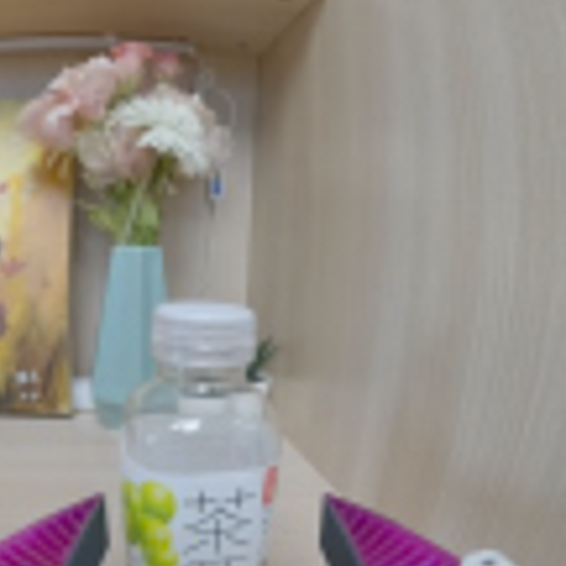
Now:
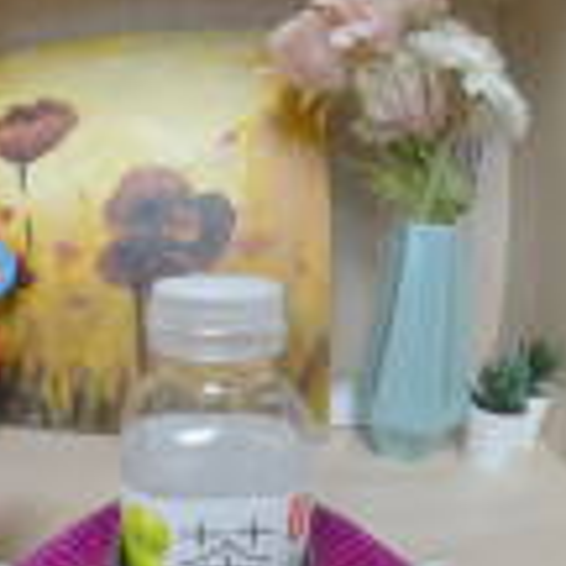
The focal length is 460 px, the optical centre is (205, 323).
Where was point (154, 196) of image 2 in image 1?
out of view
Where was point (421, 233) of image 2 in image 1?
[124, 253]
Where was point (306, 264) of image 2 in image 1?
[49, 281]
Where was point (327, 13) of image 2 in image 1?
[57, 94]
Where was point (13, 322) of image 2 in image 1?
out of view
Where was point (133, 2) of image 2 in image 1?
out of view
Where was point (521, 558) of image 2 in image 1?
hidden
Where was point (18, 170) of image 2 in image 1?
out of view
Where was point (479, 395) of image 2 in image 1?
hidden
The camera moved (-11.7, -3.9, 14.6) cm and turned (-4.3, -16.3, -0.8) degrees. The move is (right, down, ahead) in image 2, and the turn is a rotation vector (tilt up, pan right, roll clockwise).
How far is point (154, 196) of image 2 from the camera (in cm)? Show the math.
Match in image 1: out of view, so can't triangulate
Depth: about 40.0 cm
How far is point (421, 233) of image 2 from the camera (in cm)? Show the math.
Match in image 1: (124, 253)
Lens distortion: too large to triangulate
Depth: about 31.8 cm
